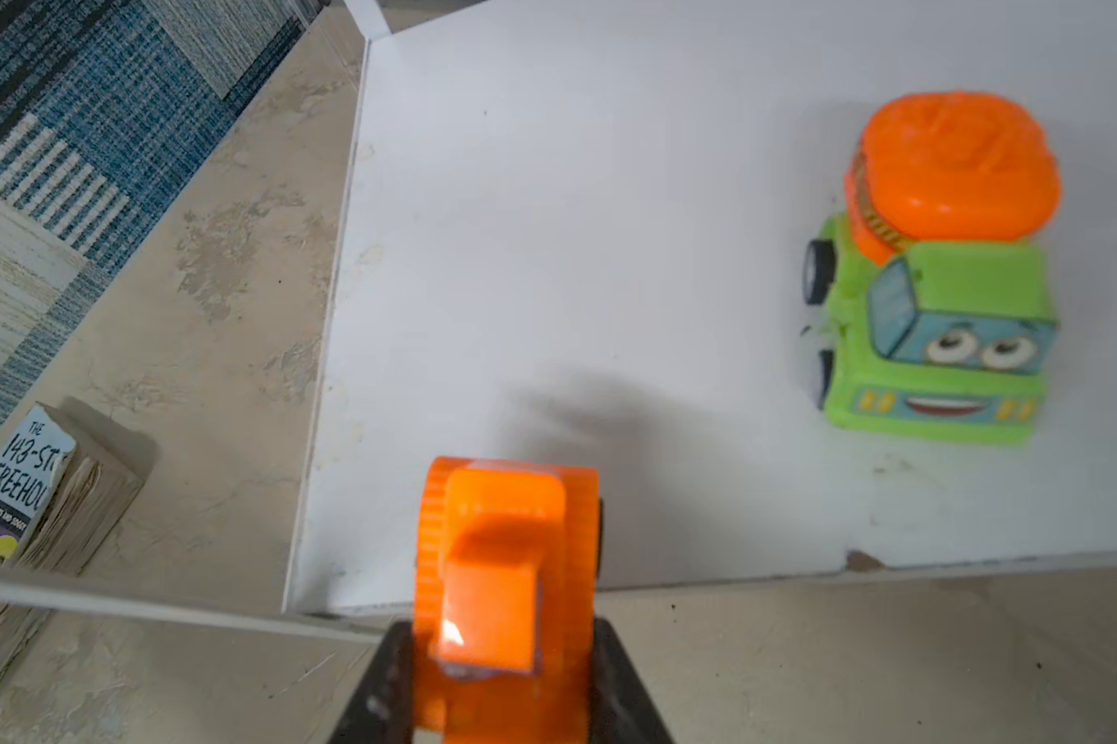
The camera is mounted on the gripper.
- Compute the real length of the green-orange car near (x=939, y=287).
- 5.4 cm
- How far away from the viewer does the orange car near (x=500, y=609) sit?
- 7.2 cm
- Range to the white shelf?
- 15.3 cm
